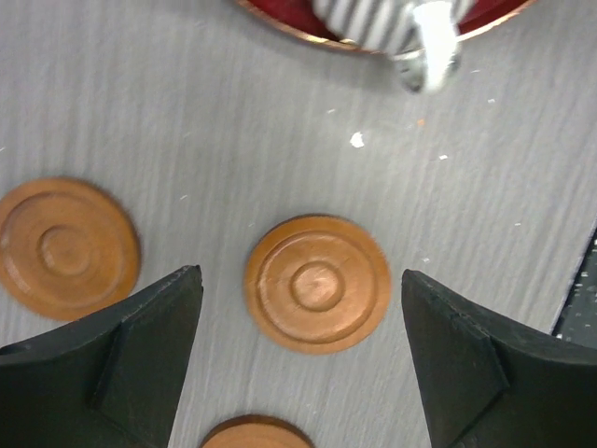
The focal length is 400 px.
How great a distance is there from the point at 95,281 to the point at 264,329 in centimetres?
13.1

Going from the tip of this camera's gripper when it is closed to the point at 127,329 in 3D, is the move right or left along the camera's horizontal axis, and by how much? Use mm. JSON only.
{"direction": "left", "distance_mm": 38}

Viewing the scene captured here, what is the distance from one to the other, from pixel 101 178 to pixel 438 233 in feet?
0.823

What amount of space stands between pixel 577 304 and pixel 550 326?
26 mm

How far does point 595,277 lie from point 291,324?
9.42 inches

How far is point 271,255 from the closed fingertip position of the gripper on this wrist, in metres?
0.147

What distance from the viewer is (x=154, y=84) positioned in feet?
0.910

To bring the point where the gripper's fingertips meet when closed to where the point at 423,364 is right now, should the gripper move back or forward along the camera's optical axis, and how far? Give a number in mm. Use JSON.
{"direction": "back", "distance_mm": 30}

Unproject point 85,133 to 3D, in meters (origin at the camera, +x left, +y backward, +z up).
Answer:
(0.150, -0.286, 0.063)

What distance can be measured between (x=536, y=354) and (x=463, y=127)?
0.806ft

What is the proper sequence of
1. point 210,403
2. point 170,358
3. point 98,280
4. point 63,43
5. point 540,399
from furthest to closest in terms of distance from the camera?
point 210,403 > point 98,280 > point 63,43 > point 170,358 > point 540,399

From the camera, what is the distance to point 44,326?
320 mm

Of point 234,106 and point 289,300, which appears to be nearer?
point 234,106

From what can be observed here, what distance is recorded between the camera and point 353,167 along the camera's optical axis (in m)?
0.289

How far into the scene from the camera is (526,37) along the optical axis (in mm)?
268

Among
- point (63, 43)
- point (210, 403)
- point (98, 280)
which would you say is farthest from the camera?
point (210, 403)

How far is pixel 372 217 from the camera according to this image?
0.297 meters

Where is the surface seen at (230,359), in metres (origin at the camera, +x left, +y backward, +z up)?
(0.054, -0.325, -0.110)

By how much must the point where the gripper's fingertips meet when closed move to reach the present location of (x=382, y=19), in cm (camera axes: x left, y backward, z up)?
(-4.1, -5.0, 12.1)

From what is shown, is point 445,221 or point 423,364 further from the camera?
point 445,221

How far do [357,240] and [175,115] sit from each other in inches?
6.12

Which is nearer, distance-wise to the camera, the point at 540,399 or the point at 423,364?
the point at 540,399

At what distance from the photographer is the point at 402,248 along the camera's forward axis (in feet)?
0.993

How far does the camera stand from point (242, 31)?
269 millimetres

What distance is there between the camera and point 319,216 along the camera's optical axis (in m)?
0.293

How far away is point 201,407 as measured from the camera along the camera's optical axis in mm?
336

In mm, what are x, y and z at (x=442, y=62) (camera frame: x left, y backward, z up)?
(-69, -191, 77)
